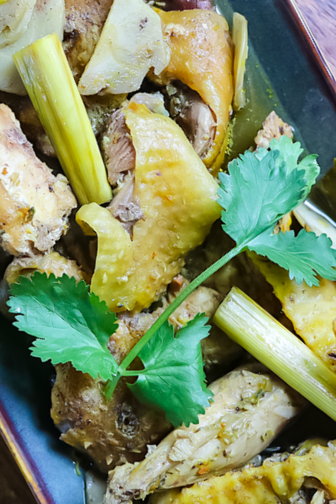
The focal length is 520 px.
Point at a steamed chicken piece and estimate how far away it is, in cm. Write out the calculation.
Pixel: (162, 219)
Opposite edges: (124, 310), (178, 127)
Apparent size = √((178 - 124)² + (310 - 127)²) = 191 px
Actual size ≈ 5.9 cm
Depth = focal length · actual size / apparent size = 520 · 5.9 / 191 = 16.1 cm
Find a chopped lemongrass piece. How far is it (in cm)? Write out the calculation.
Pixel: (64, 116)
Opposite edges: (34, 42), (99, 202)
Apparent size = √((99 - 34)² + (202 - 42)²) = 173 px
Actual size ≈ 5.2 cm
Depth = focal length · actual size / apparent size = 520 · 5.2 / 173 = 15.6 cm
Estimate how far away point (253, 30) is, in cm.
19.4
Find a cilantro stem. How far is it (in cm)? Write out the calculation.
Pixel: (166, 315)
Opposite edges: (104, 393), (248, 239)
Apparent size = √((248 - 104)² + (393 - 239)²) = 211 px
Actual size ≈ 6.2 cm
Depth = focal length · actual size / apparent size = 520 · 6.2 / 211 = 15.3 cm
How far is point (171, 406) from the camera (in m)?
0.153
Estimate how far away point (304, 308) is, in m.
0.166
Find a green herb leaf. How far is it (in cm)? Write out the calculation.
Pixel: (65, 322)
Opposite edges: (19, 282), (117, 369)
Apparent size = √((117 - 19)² + (369 - 282)²) = 131 px
Actual size ≈ 3.7 cm
Depth = focal length · actual size / apparent size = 520 · 3.7 / 131 = 14.7 cm
